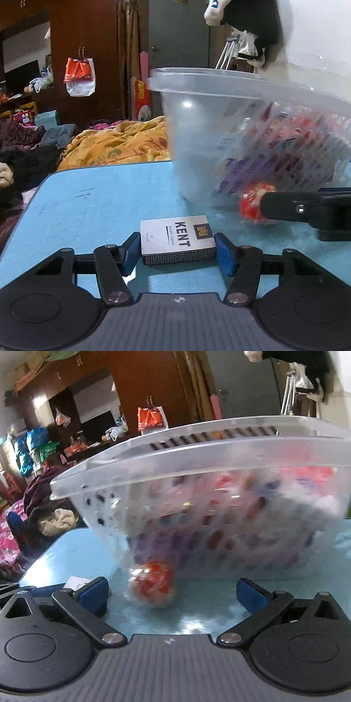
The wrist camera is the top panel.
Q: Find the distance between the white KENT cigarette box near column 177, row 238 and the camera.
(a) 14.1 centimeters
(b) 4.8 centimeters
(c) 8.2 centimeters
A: a
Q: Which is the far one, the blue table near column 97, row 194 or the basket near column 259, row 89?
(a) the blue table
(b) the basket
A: a
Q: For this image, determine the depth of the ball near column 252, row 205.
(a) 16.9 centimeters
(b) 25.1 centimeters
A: a
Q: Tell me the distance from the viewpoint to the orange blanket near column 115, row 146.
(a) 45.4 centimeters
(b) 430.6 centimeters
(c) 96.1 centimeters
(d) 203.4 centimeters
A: c
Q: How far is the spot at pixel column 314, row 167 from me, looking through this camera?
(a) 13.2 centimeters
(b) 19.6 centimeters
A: b
